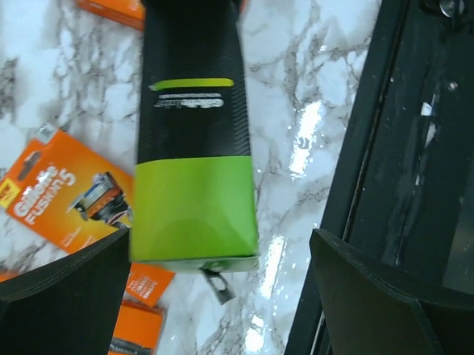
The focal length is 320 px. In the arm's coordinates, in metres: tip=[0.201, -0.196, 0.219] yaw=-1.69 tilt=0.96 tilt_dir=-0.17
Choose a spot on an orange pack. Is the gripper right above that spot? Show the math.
Orange pack: pixel (139, 325)
Spot straight below the gripper: (221, 236)
Offset right in the picture ~ -0.080 m
Offset up in the picture ~ -0.096 m
Picture right, in the arm's axes = (cos(yaw), sin(yaw)) = (cos(-1.69), sin(-1.69)) = (-0.119, -0.993)
Picture up, in the arm's axes = (-sin(yaw), cos(yaw)) = (0.993, -0.119)
Move = offset right * picture right + offset up * picture up = -0.080 * (-0.119, -0.993) + (-0.096) * (0.993, -0.119) = (-0.086, 0.091) m
New position = tip + move = (0.201, -0.196) + (-0.086, 0.091) = (0.115, -0.105) m
Distance to move = sqrt((-0.086)**2 + 0.091**2) = 0.125 m
Lined up (within 0.02 m)? 0.125 >= 0.02, so no
